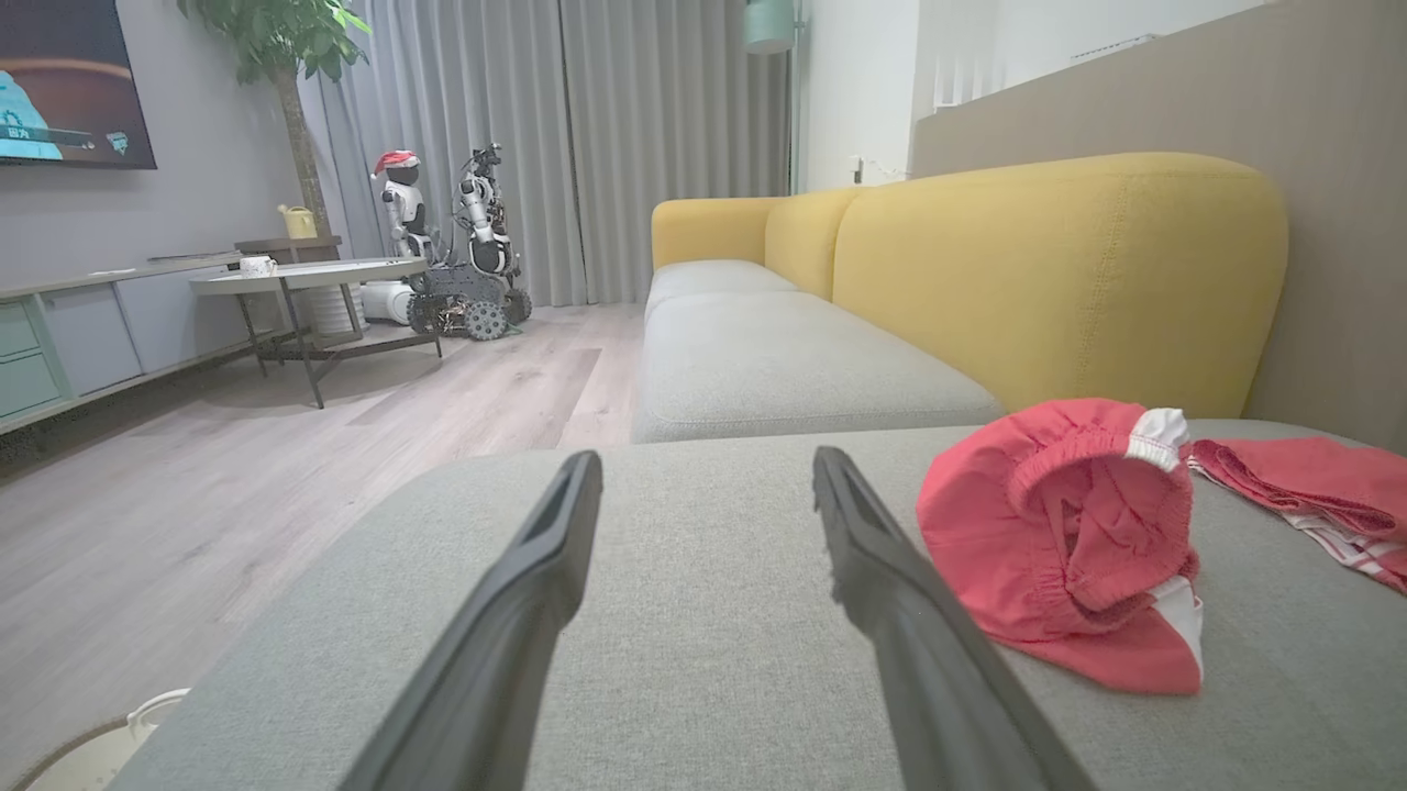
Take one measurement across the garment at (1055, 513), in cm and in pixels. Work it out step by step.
Real size ≈ 14.1 cm
Edge pixels: (1046, 403), (1069, 668)
Apparent size = √((1069 − 1046)² + (668 − 403)²) = 266 px
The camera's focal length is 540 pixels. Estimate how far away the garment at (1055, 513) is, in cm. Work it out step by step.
Depth = focal length × real size / apparent size = 540 × 14.1 / 266 = 28.6 cm
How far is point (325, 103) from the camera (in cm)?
327.2
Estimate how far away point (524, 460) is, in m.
0.56
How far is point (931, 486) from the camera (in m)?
0.34
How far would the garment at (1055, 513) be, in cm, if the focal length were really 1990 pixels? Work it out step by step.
Depth = focal length × real size / apparent size = 1990 × 14.1 / 266 = 105.5 cm
